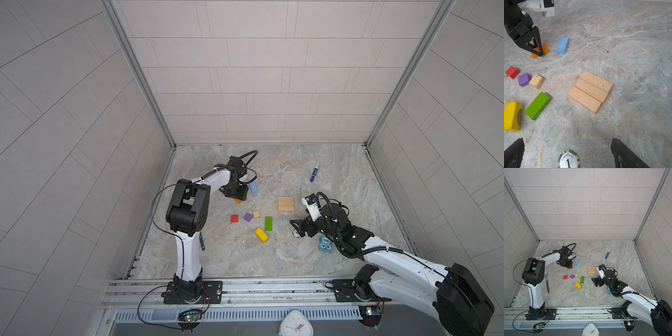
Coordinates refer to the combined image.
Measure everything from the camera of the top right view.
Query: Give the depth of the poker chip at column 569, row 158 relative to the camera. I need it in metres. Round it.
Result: 0.16 m
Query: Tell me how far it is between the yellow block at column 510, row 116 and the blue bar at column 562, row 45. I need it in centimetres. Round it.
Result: 24 cm
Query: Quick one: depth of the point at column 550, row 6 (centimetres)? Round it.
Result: 25 cm
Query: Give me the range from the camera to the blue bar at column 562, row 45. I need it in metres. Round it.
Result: 0.30 m
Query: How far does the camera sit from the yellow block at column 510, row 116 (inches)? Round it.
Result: 7 in
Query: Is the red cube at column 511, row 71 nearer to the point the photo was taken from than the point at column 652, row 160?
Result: no
